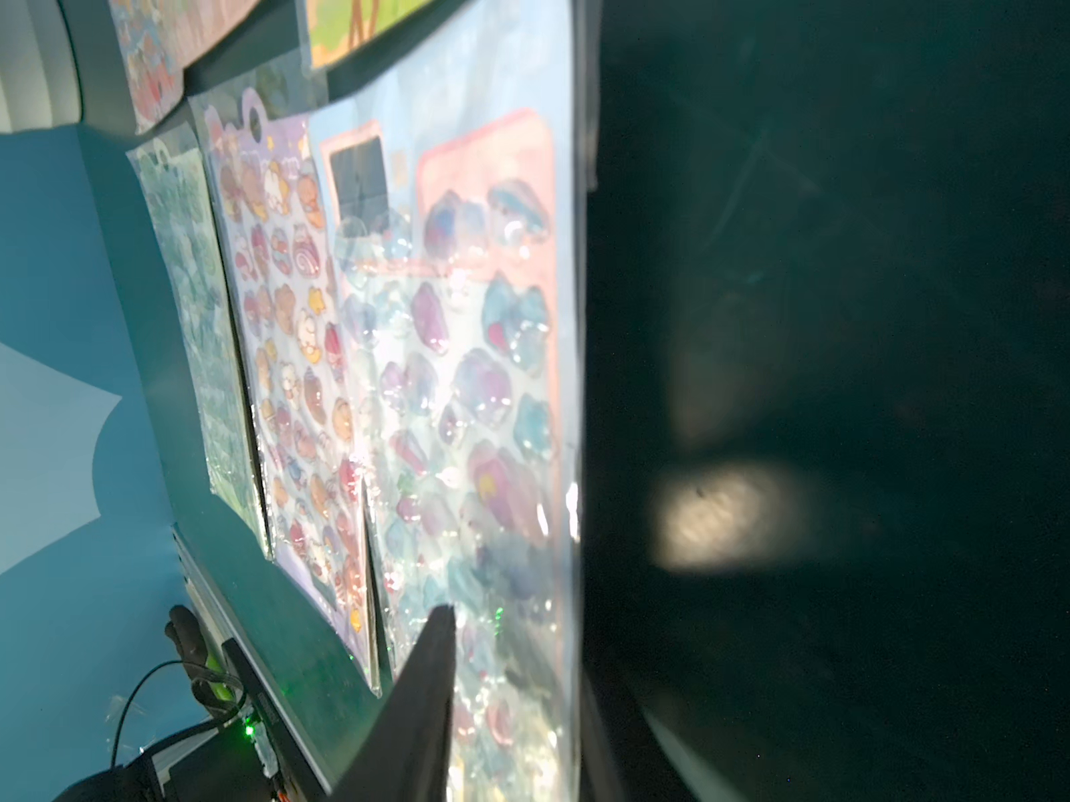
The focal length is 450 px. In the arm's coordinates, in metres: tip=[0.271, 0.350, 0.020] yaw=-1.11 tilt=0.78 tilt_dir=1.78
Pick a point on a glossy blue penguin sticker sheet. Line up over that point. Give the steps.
Glossy blue penguin sticker sheet: at (166, 160)
Where the gripper would land: (530, 634)
Error right in the picture ≈ -0.227 m
Error up in the picture ≈ 0.108 m
Picture right, in the arm's axes = (cos(yaw), sin(yaw)) = (cos(-1.11), sin(-1.11)) = (0.445, -0.896)
Picture up, in the arm's axes = (-sin(yaw), cos(yaw)) = (0.896, 0.445)
Move = error right × picture right + error up × picture up = -0.227 × (0.445, -0.896) + 0.108 × (0.896, 0.445) = (-0.004, 0.251) m
New position = tip + move = (0.271, 0.350) + (-0.004, 0.251) = (0.267, 0.601) m
Distance to move = √((-0.004)² + 0.251²) = 0.251 m
Already lined up (within 0.02 m)? 0.251 ≥ 0.02, so no
